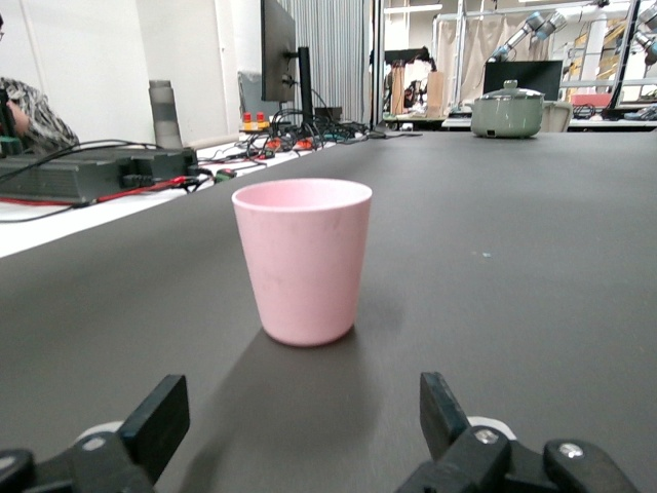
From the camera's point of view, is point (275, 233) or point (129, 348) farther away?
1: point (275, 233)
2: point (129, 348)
2
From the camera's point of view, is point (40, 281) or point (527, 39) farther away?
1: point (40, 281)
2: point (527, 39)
2
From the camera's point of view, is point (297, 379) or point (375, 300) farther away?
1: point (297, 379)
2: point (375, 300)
2
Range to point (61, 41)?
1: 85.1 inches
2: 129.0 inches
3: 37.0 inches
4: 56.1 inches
1
